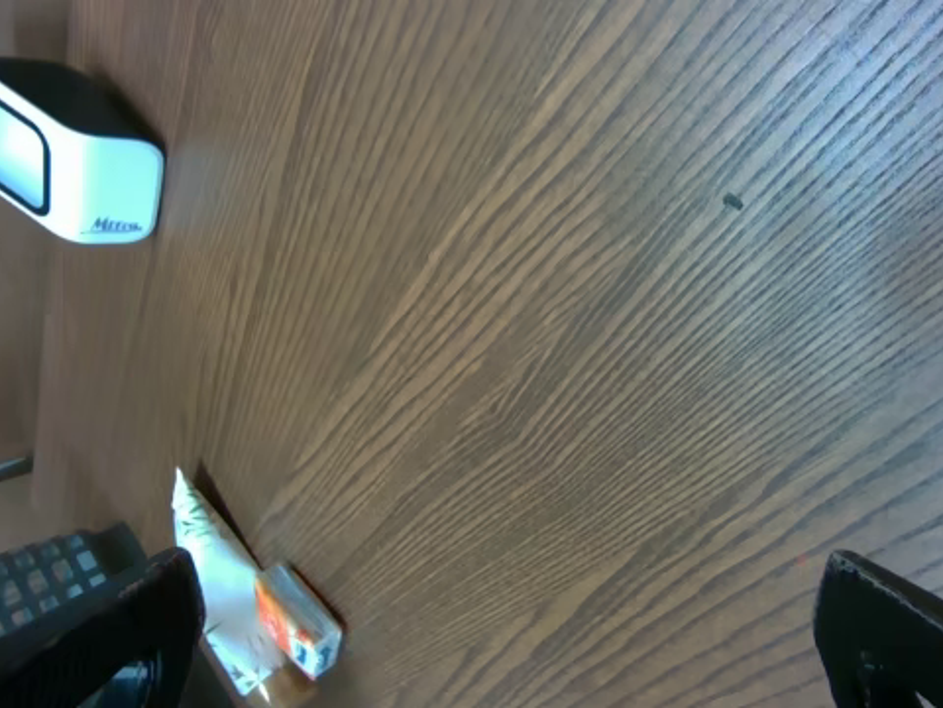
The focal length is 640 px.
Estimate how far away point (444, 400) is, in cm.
32.8
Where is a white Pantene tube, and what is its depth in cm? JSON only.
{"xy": [238, 638], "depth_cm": 48.6}
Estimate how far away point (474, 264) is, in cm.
29.0
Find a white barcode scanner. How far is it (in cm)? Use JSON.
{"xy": [46, 140], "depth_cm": 40.1}
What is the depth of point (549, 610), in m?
0.321
